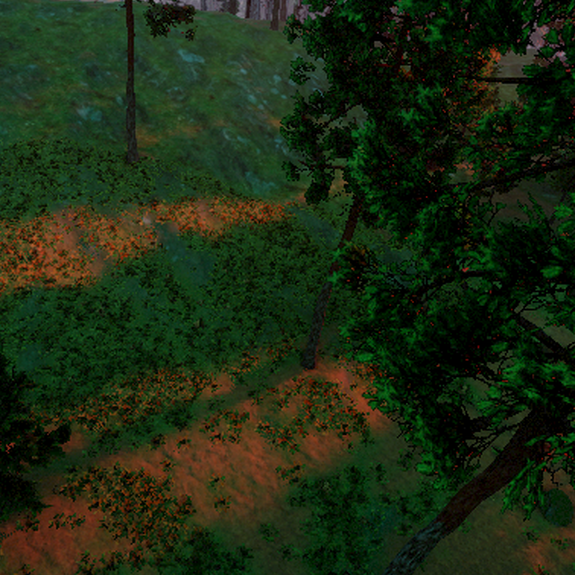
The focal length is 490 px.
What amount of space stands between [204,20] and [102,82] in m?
17.5

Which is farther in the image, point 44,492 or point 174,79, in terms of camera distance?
point 174,79

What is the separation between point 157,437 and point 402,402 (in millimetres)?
19841

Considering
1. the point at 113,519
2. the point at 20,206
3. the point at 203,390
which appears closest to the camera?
the point at 113,519

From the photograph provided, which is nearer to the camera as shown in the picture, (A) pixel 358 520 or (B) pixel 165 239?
(A) pixel 358 520

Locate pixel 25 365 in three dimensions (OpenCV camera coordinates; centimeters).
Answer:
(-1369, 414, 2410)

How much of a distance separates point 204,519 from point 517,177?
1804 centimetres

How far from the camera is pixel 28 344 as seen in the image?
81.6 feet

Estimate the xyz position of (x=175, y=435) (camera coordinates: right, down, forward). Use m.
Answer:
(-5.62, 7.47, 23.25)

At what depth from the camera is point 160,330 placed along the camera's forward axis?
2831 cm

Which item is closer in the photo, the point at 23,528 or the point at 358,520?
the point at 23,528

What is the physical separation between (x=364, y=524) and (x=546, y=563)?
322 inches

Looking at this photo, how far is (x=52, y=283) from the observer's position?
92.2 feet

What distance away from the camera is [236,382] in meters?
26.7

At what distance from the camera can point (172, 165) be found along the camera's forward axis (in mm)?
37989

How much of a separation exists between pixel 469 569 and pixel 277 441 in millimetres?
10001

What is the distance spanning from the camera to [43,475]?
20093 millimetres

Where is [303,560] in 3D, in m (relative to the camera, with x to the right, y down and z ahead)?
(0.64, 11.43, 19.23)

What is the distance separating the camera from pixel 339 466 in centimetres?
2289

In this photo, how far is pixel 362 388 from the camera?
27.7 meters

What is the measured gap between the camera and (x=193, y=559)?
18.4 metres

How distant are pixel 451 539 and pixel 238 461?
1023 centimetres

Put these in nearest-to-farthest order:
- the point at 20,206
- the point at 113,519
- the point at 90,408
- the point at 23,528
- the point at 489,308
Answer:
the point at 489,308 → the point at 23,528 → the point at 113,519 → the point at 90,408 → the point at 20,206
